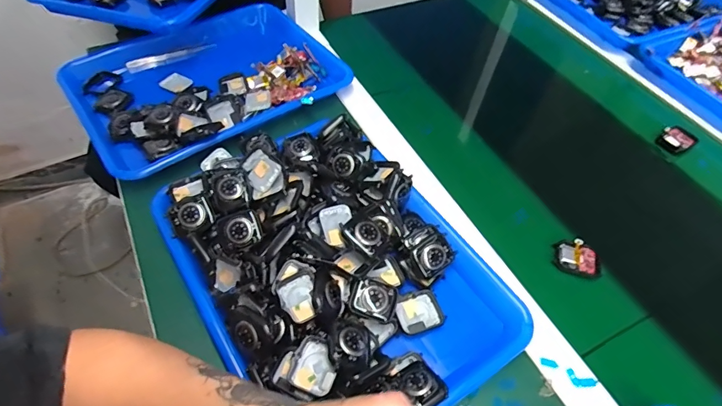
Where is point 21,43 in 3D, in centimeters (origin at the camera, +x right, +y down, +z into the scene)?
(-85.0, -39.9, 101.5)

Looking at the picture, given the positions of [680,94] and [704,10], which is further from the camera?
[704,10]

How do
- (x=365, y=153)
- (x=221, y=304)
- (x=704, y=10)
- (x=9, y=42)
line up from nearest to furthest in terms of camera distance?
1. (x=221, y=304)
2. (x=365, y=153)
3. (x=704, y=10)
4. (x=9, y=42)

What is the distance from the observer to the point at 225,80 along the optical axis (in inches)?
22.31

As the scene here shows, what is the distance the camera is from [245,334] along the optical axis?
0.328 meters

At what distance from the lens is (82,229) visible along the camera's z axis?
1.222m

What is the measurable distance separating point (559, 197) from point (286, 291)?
771mm

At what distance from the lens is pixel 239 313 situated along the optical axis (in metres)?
0.334

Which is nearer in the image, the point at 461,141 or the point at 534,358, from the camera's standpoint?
the point at 534,358

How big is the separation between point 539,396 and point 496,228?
53.3 cm

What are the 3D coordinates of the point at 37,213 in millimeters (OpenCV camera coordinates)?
(-1016, 34, 1263)

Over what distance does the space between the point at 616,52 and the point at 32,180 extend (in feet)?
5.098

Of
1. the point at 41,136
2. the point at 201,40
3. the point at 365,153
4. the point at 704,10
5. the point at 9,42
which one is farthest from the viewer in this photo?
the point at 41,136

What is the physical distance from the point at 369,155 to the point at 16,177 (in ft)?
4.284

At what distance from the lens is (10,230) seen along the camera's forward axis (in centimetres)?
123.8

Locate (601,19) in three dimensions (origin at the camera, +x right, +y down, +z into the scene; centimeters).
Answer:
(40.5, -31.0, 72.3)

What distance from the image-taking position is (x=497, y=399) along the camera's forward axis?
1.175 ft

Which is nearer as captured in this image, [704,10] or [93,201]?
[704,10]

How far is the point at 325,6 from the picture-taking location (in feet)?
3.376

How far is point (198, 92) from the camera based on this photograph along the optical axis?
0.547 meters

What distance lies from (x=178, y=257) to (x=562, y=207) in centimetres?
82.7

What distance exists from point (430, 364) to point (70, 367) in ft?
0.939

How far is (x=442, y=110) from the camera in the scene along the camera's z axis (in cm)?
95.2
